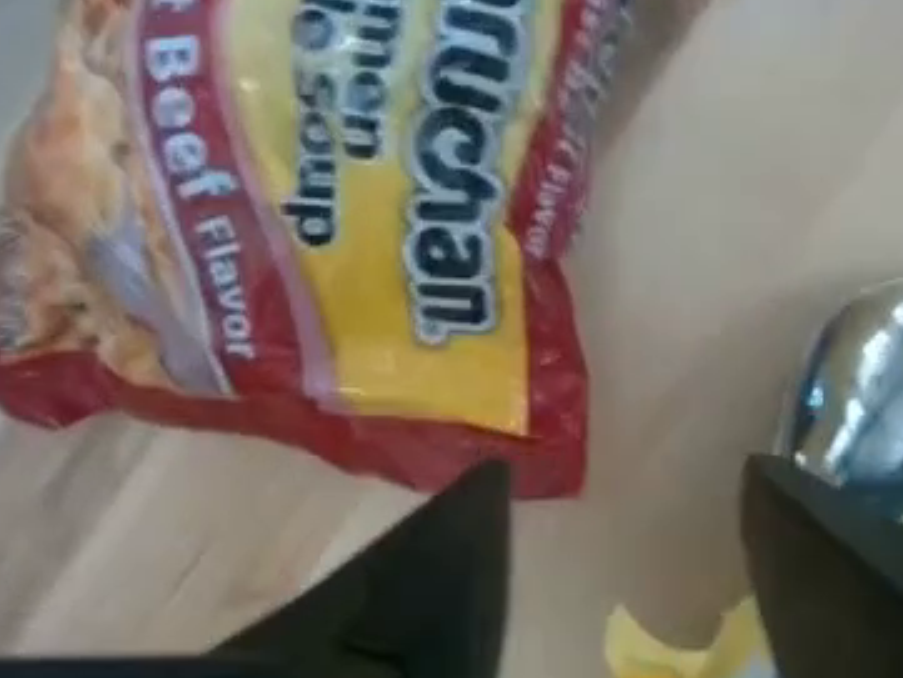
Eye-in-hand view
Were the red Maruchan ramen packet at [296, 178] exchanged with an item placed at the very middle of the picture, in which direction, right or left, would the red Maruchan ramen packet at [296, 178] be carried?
Right
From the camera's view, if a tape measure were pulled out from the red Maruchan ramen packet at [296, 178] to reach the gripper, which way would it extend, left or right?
Right
